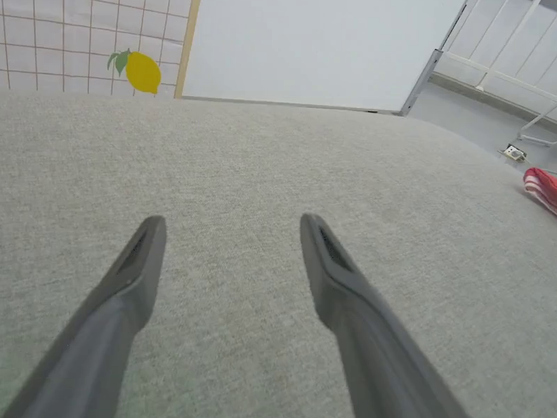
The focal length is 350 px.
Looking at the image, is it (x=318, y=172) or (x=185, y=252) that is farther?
(x=318, y=172)

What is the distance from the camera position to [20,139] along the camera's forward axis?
0.164 metres

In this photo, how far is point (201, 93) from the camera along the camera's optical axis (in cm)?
104.8

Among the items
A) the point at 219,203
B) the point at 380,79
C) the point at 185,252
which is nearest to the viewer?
the point at 185,252

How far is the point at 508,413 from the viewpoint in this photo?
154 mm

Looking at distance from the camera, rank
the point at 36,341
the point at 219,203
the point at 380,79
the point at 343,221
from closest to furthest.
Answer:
1. the point at 36,341
2. the point at 219,203
3. the point at 343,221
4. the point at 380,79

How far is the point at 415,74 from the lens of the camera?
5.173 ft

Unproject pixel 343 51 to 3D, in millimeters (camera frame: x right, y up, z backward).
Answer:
(233, 572, -1277)

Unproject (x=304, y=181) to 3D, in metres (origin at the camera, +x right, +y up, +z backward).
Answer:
(0.018, 0.020, -0.247)

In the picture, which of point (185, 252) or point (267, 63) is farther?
point (267, 63)

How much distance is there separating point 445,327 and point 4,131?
0.253 meters

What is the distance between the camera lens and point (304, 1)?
1.053 m

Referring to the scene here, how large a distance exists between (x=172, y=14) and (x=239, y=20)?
326mm

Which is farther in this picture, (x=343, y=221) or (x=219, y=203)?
(x=343, y=221)

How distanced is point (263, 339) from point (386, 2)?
4.602 feet

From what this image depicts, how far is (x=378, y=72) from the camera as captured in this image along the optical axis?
4.777 feet

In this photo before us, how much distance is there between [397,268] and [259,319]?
0.101m

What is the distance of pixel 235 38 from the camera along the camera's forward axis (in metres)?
0.997

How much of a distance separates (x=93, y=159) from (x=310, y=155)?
0.172 meters

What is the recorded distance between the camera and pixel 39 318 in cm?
10.0

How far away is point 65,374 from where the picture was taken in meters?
0.057

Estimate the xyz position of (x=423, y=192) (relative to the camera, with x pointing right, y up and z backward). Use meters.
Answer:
(0.121, 0.014, -0.310)

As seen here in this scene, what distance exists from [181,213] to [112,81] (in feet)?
2.270
